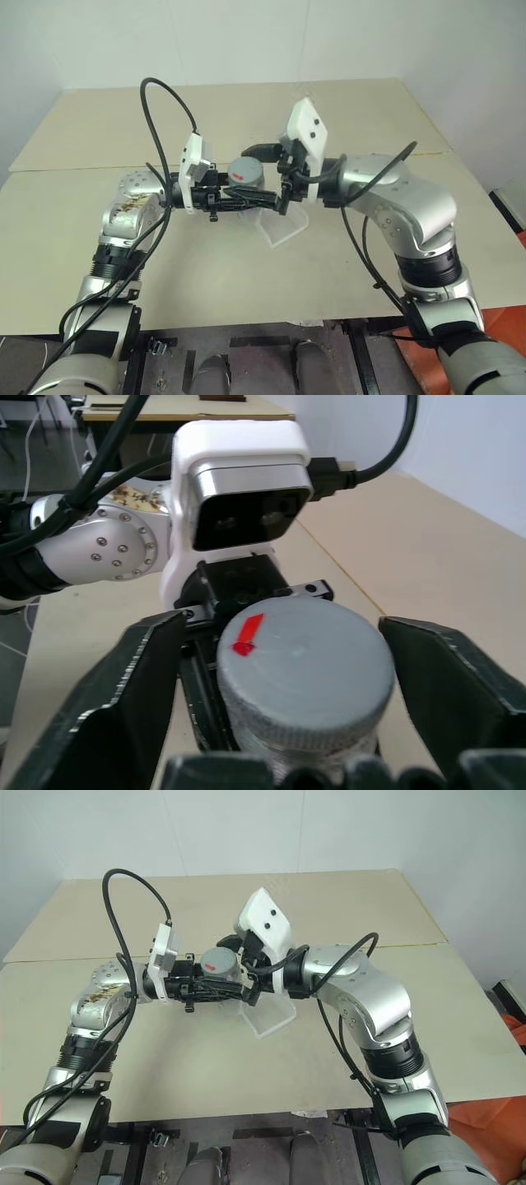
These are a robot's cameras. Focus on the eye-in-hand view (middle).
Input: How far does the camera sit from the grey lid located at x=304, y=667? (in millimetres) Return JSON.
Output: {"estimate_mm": 84}
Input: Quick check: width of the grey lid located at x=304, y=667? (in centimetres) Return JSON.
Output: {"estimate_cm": 4.6}
